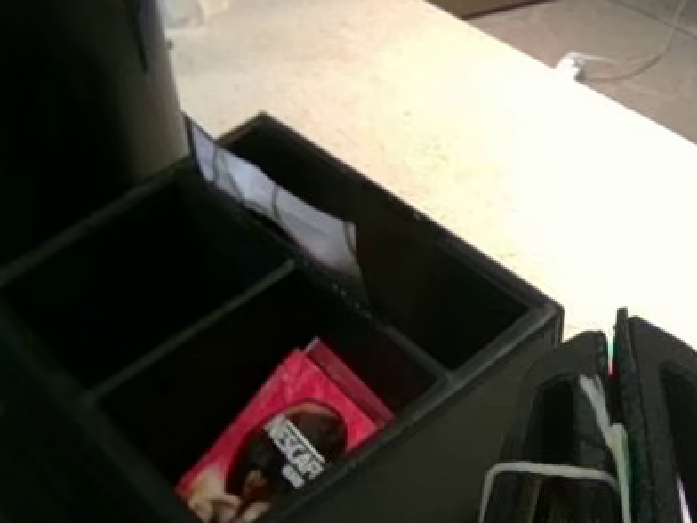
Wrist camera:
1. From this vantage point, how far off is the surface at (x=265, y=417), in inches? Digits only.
14.5
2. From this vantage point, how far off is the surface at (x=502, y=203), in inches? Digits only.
22.1
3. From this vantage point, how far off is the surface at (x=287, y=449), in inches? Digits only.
13.8
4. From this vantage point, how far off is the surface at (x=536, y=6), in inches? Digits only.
118.6
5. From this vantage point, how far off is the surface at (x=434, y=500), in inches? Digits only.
12.9
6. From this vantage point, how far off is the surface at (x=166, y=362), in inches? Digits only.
14.1
